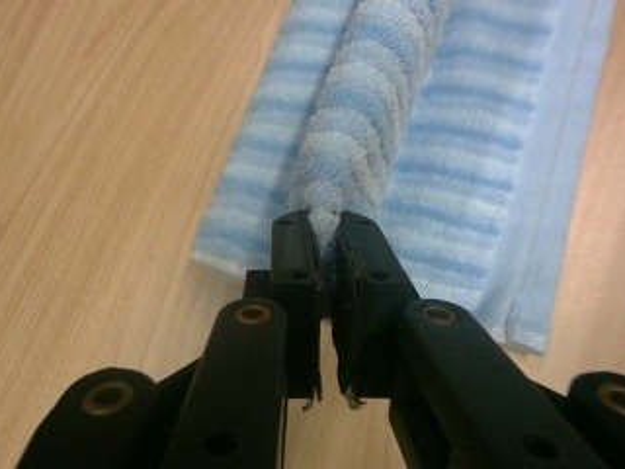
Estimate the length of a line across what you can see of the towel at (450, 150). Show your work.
True size ~ 14.8 cm
Edge pixels: (249, 111), (577, 176)
Size in pixels = sqrt((577 - 249)**2 + (176 - 111)**2) = 334 px
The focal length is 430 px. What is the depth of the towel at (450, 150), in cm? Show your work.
Distance = focal length * true size / size in pixels = 430 * 14.8 / 334 = 19.1 cm
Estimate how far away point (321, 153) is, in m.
0.14
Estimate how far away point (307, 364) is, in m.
0.08
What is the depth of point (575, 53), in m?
0.18
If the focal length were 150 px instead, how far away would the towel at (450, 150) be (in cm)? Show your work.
Distance = focal length * true size / size in pixels = 150 * 14.8 / 334 = 6.6 cm
